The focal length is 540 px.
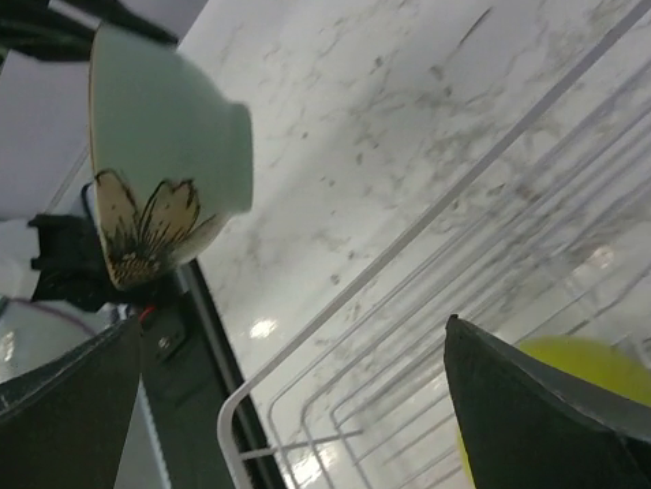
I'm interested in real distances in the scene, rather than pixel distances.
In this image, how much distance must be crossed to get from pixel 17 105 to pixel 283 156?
44.9 centimetres

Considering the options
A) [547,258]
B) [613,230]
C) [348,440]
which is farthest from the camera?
[348,440]

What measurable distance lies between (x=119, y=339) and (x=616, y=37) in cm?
34.3

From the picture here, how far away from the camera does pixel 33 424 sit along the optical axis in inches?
3.39

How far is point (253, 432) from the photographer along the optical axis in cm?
48.7

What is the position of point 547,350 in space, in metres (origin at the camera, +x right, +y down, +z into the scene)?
(0.119, 0.057, 0.289)

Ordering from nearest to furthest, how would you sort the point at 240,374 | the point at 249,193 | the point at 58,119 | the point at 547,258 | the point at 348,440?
the point at 249,193 → the point at 547,258 → the point at 348,440 → the point at 240,374 → the point at 58,119

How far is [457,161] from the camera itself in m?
0.399

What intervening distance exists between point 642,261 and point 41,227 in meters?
0.502

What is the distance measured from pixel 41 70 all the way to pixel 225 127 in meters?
0.608

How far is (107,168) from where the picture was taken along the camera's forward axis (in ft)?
0.635

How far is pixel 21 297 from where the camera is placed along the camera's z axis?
49.5cm

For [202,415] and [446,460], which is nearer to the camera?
[446,460]

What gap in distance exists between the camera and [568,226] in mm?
341

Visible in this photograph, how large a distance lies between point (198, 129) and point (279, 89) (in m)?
0.343

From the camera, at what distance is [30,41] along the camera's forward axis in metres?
0.237

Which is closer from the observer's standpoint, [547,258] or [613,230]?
[613,230]

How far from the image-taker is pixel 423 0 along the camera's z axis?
44.5cm

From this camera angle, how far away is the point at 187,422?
54.1 centimetres

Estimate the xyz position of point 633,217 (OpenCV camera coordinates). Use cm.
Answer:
(17.9, -1.5, 31.8)

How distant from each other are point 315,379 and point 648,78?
0.316 meters

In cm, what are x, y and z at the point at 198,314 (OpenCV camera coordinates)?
(-13.5, 7.5, 56.0)

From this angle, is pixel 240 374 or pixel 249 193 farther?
pixel 240 374
